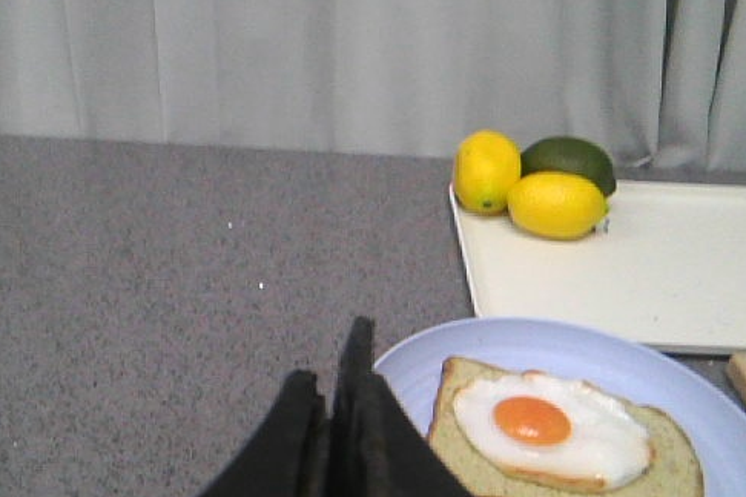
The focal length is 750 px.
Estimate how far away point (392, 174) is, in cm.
75.8
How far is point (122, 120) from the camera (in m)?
0.794
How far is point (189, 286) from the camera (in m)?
0.568
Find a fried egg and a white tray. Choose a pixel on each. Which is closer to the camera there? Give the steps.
Fried egg: pixel (548, 428), depth ~ 39.5 cm
White tray: pixel (696, 267), depth ~ 62.2 cm
Comparison: 39.5 < 62.2
Closer: fried egg
